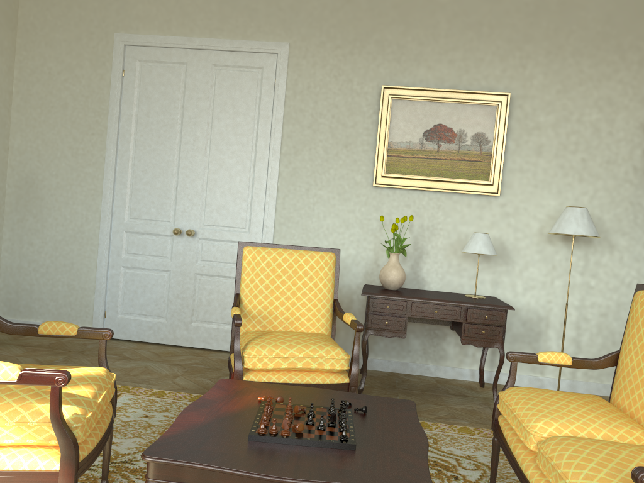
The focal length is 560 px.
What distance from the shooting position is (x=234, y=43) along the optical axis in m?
4.99

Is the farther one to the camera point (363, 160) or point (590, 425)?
point (363, 160)

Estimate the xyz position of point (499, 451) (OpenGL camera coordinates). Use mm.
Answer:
(850, -1007, -2677)

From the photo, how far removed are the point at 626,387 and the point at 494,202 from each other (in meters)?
2.55

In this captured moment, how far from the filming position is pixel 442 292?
4.57m

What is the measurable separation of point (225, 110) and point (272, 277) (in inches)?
85.6

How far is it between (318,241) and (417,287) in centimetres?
96

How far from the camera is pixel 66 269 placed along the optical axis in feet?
17.1

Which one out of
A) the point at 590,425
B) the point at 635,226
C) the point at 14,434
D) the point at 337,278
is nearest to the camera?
the point at 14,434

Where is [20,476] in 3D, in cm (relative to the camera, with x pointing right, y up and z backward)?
(-95, -74, -175)

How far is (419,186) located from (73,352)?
3243 mm

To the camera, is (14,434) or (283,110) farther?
(283,110)

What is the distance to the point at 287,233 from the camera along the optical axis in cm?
499

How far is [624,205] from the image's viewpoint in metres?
4.70

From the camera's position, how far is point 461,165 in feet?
15.8

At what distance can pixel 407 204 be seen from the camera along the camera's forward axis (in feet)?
16.0

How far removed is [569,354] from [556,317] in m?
0.34

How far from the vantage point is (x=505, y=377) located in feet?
15.8

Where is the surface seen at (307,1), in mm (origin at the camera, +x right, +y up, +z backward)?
(-125, 2122, -4932)

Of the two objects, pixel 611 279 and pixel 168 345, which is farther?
pixel 168 345

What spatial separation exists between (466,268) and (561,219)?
877mm

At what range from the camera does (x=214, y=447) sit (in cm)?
178

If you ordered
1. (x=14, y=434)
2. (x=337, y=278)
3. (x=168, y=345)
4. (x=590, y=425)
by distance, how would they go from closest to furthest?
1. (x=14, y=434)
2. (x=590, y=425)
3. (x=337, y=278)
4. (x=168, y=345)
